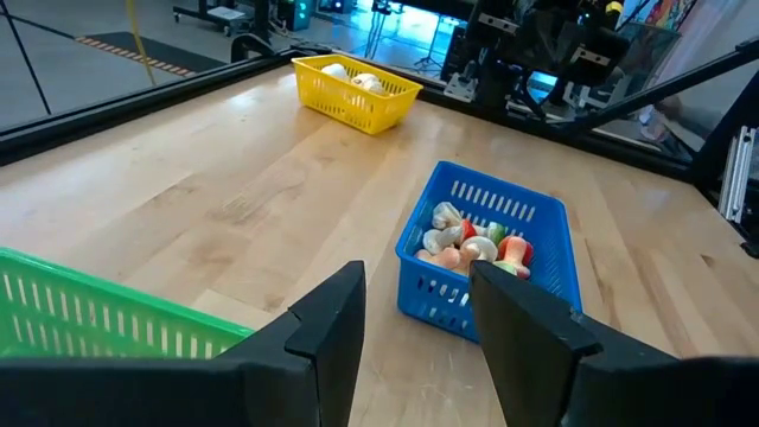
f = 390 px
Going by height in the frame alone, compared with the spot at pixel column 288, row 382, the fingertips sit higher.
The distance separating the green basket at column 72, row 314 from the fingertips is 16.6 centimeters.
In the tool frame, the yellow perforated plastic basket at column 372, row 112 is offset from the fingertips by 2.4 centimeters to the left, 1.4 centimeters up and 41.1 centimeters forward.
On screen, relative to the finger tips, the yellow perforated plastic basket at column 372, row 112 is higher.
